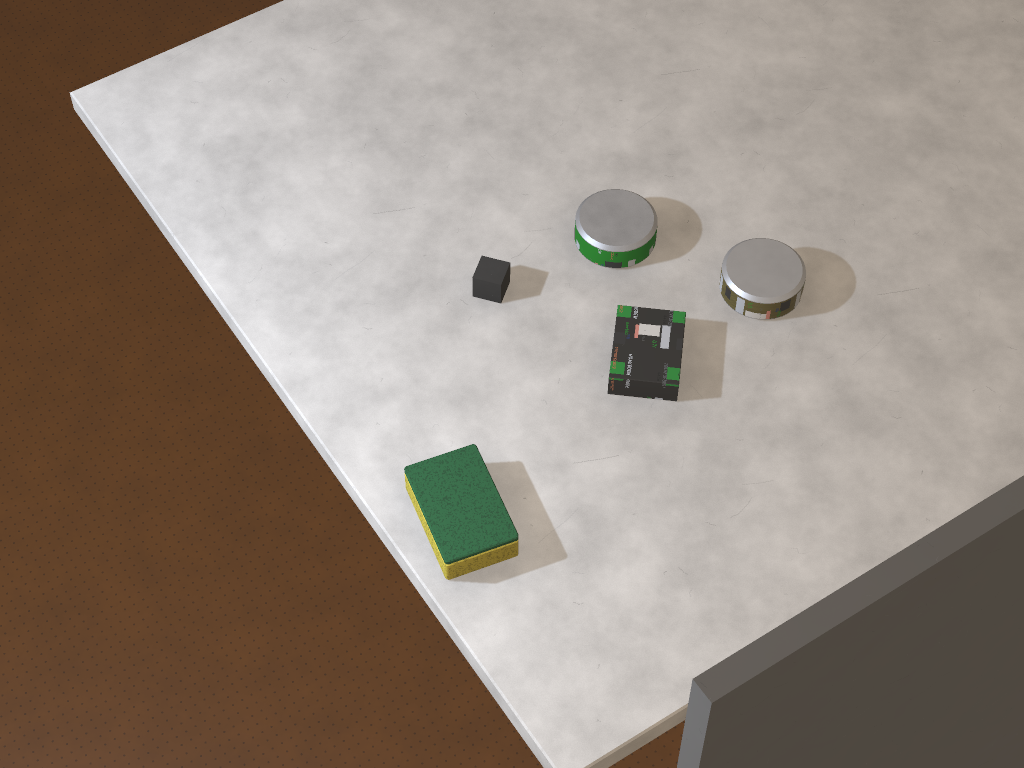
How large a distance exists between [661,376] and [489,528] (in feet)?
0.79

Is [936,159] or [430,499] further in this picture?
[936,159]

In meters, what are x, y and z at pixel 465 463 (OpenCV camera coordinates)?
(-0.043, 0.074, 1.740)

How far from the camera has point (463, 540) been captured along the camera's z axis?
1691 mm

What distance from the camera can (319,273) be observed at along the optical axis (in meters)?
1.92

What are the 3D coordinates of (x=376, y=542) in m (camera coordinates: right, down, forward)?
(-0.194, 0.227, 2.670)

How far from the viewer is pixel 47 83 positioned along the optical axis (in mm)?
3203

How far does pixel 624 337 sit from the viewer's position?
1833 millimetres

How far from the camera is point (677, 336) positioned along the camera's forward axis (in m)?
1.83

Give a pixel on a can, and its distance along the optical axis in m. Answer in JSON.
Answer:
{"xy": [762, 278], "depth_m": 1.870}

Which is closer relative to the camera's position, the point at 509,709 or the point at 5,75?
the point at 509,709

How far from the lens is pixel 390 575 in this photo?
263.8 cm

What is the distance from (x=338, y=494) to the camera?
2.72 metres

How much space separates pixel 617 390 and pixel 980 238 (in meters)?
0.44

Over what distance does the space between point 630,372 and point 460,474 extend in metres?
0.20

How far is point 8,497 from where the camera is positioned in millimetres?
2713

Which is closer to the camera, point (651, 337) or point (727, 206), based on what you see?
point (651, 337)

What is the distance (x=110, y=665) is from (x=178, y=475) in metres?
0.32
